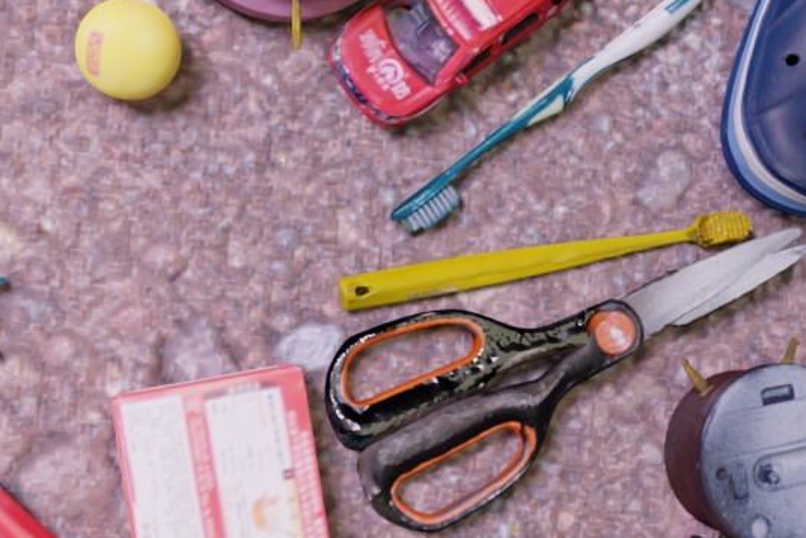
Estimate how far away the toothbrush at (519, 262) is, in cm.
60.7
